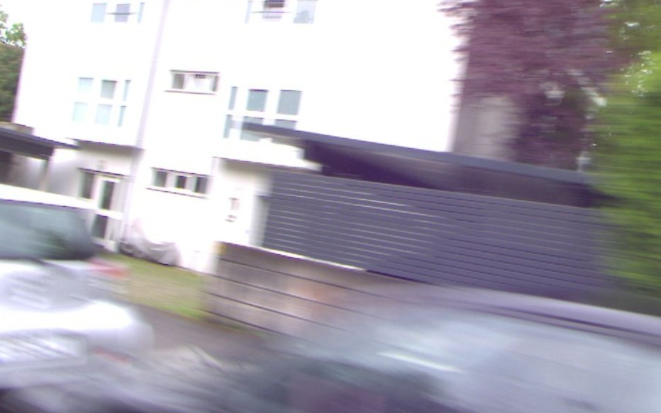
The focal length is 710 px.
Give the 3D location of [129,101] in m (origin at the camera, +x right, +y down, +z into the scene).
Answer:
(-5.50, -2.80, 21.02)

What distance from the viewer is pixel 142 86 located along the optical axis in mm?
21039

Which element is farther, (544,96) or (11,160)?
(11,160)

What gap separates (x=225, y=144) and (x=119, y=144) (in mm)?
4042

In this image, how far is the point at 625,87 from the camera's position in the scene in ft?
19.3

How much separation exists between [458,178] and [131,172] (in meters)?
14.3

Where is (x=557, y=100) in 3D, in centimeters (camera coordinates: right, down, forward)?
(465, -209, 1402)

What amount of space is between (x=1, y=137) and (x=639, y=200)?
19645 mm

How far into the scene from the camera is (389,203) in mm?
8101

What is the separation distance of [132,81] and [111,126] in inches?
52.9

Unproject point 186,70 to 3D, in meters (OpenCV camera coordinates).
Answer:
(-3.94, -3.65, 20.84)

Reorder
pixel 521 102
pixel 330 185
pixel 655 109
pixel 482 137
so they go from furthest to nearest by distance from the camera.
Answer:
1. pixel 482 137
2. pixel 521 102
3. pixel 330 185
4. pixel 655 109

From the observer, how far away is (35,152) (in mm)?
22202

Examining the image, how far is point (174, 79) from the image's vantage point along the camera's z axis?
847 inches

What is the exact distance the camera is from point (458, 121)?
51.8 ft

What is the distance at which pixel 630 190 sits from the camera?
229 inches

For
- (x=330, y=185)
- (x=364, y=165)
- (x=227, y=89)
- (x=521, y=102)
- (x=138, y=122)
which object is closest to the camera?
(x=330, y=185)

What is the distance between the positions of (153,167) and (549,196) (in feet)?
48.4

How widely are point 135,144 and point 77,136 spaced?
230 cm

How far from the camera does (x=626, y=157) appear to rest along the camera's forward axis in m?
5.96

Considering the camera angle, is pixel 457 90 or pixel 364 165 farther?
pixel 457 90

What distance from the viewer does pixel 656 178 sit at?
5.65m

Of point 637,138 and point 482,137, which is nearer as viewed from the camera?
point 637,138
